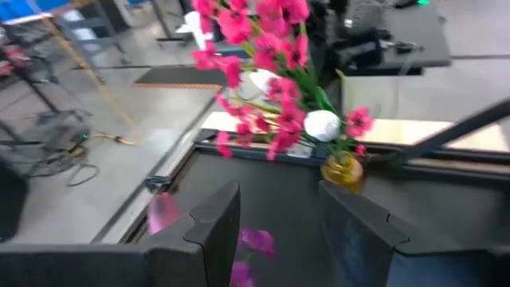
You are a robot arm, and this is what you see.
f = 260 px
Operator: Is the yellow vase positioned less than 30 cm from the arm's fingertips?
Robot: no
